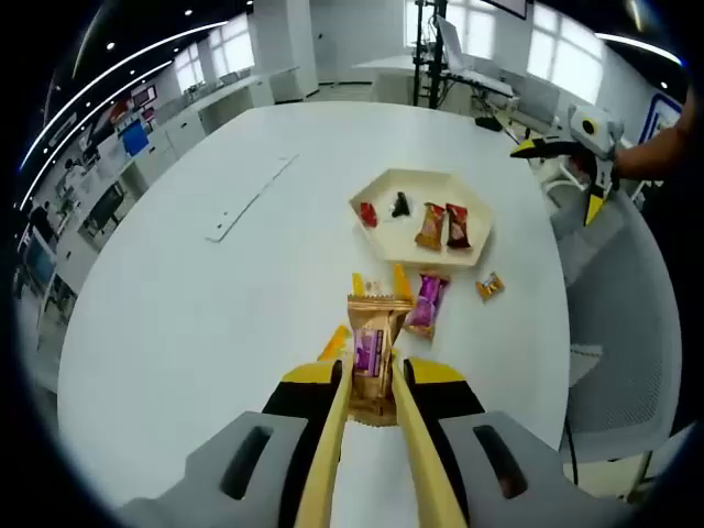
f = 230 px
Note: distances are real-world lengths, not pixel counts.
| the spot at pixel (x=193, y=400) to the spot at pixel (x=248, y=98) dist | 308.8 cm |
| point-to-point distance the spot at pixel (x=521, y=295)–the spot at pixel (x=405, y=271) | 17.2 cm |
| the spot at pixel (x=248, y=98) distance from lens | 202.7 cm |
| front-most of the spot at pixel (x=238, y=123), the spot at pixel (x=521, y=295) | The spot at pixel (x=521, y=295) |
| camera depth of the spot at pixel (x=405, y=271) | 30.3 cm |
| camera depth of the spot at pixel (x=260, y=284) | 29.8 cm |
| distance from camera to the spot at pixel (x=503, y=146) | 53.1 cm |
